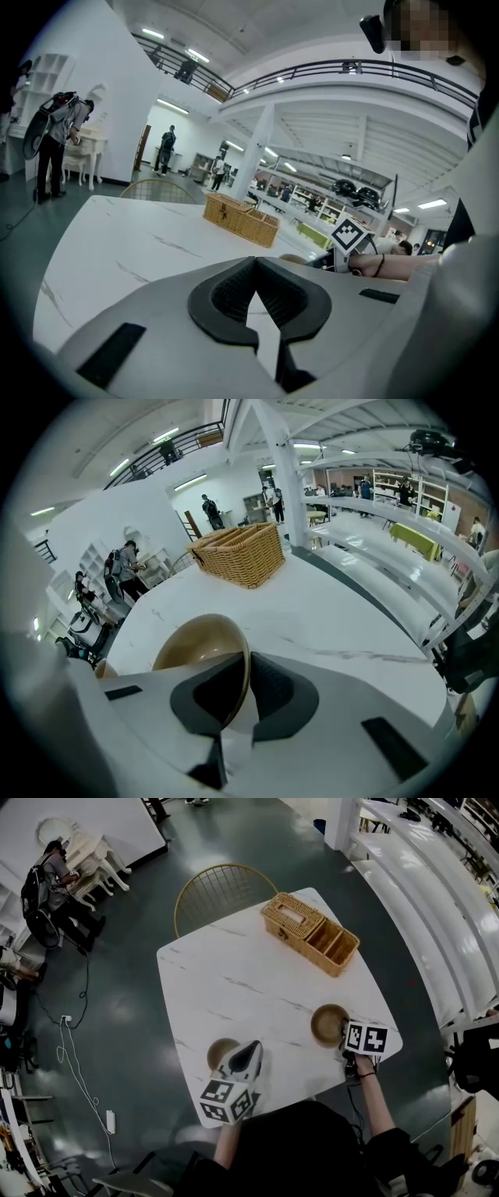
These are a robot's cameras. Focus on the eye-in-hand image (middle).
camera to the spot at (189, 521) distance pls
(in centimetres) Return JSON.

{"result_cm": 302.0}

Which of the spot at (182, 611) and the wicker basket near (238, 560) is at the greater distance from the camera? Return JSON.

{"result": "spot at (182, 611)"}

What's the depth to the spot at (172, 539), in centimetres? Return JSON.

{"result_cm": 204.8}

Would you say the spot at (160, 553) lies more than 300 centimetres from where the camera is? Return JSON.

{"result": false}

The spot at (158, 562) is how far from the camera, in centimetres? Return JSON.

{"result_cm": 186.8}

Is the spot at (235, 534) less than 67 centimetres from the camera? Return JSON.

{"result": true}

